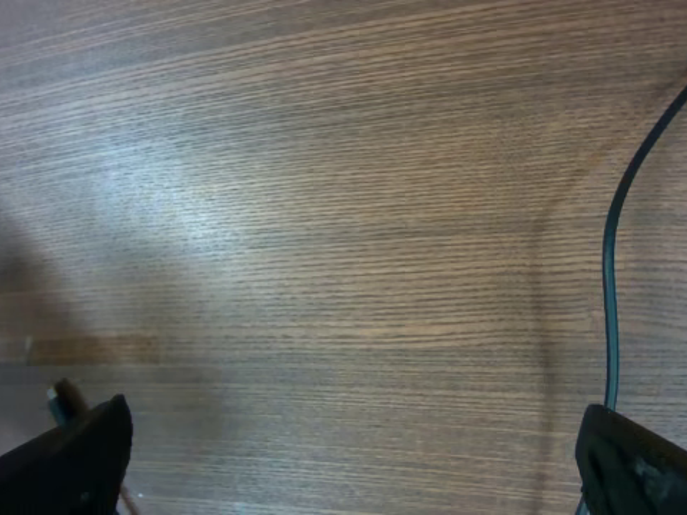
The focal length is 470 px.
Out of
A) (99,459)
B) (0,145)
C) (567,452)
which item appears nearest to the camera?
(99,459)

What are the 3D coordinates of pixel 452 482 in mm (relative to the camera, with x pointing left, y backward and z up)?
(-51, -214, -105)

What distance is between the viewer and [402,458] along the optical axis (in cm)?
21.9

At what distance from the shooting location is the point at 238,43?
0.740 feet

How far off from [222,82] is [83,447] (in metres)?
0.191

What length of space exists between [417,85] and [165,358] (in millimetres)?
186

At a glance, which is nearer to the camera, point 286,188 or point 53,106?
point 286,188

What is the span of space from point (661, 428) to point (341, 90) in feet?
0.667

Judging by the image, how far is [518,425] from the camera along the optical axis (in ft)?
0.673

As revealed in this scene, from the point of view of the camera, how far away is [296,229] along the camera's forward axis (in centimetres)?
22.4

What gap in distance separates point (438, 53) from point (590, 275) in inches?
4.59

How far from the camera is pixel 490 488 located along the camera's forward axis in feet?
0.690

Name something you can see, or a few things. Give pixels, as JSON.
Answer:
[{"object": "cable", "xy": [610, 258]}]

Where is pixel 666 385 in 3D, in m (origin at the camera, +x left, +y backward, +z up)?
(-0.135, -0.190, -0.054)

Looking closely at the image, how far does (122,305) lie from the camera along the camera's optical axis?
251 mm

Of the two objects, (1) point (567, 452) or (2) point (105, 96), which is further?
(2) point (105, 96)

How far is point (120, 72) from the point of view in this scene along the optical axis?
0.242m

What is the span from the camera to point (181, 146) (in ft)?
0.776
